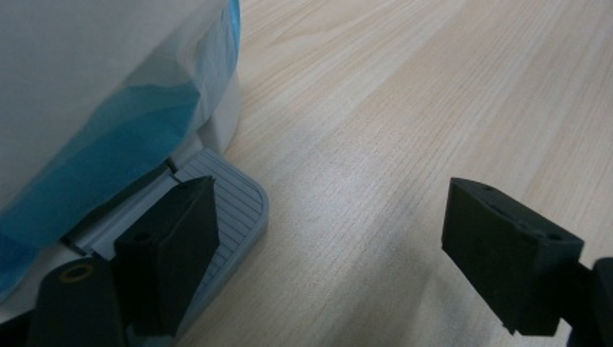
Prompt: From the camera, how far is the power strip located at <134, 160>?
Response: Can't see any power strip.

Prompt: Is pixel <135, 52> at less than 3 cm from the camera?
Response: Nope.

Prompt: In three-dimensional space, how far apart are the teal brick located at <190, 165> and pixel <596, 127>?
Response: Not in this picture.

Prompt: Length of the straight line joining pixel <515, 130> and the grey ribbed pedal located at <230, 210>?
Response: 14.0 cm.

